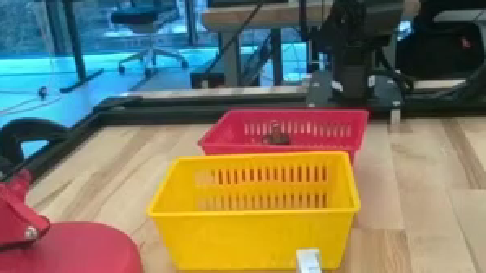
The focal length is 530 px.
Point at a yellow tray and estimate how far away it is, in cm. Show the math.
Location: (234, 216)
Opposite edges: (150, 216), (358, 208)
Size in the image = sqrt((358 - 150)^2 + (216 - 208)^2) = 208 px
Real size: about 14.8 cm
Distance from the camera = focal length * real size / size in the image = 530 * 14.8 / 208 = 37.7 cm
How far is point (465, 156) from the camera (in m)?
0.564
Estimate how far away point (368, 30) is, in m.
0.629
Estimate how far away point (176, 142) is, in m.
0.695
